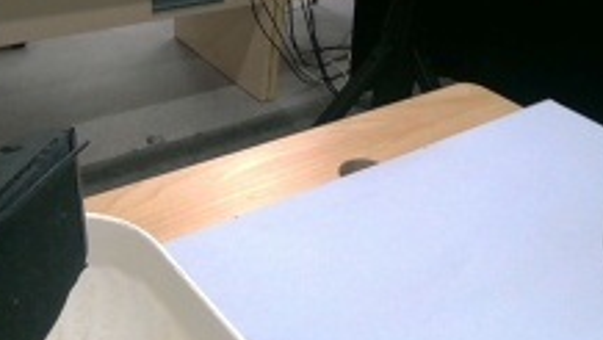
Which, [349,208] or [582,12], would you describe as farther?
[582,12]

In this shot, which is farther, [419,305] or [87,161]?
[87,161]

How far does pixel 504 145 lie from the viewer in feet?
1.86

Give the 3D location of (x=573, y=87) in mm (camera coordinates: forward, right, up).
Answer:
(1370, 618, 190)

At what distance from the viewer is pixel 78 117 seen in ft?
5.38

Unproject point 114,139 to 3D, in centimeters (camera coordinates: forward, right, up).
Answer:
(157.0, -49.4, 8.2)

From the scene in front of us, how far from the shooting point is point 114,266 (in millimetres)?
205

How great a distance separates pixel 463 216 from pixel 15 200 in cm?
42.9

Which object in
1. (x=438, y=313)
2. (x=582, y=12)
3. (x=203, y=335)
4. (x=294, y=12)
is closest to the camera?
(x=203, y=335)

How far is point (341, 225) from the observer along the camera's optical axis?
44.7 centimetres

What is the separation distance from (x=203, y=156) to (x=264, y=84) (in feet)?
1.21

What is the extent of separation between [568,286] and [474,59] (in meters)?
1.26

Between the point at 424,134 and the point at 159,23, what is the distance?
182.4cm

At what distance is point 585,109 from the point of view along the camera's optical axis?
1.36 meters

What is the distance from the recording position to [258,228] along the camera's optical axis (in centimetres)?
43.3

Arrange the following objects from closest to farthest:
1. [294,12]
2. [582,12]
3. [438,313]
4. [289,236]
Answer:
[438,313] < [289,236] < [582,12] < [294,12]

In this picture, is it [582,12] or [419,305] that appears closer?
[419,305]

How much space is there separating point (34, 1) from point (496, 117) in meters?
1.06

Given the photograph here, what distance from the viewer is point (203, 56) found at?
79.95 inches

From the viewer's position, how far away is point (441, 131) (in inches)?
24.04

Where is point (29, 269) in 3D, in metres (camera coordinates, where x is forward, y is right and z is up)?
(0.075, -0.034, -0.012)

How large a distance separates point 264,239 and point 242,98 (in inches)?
56.68

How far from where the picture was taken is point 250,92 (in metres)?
1.87
